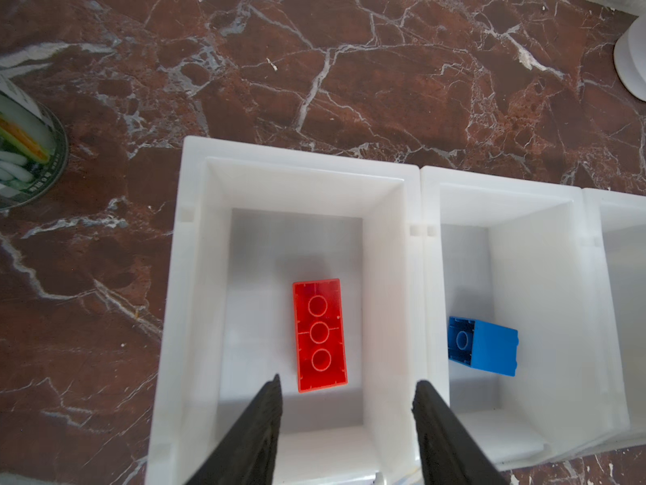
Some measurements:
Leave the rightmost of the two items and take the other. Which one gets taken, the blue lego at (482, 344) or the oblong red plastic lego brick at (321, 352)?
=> the oblong red plastic lego brick
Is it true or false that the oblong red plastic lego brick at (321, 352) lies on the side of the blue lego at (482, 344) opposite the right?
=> true
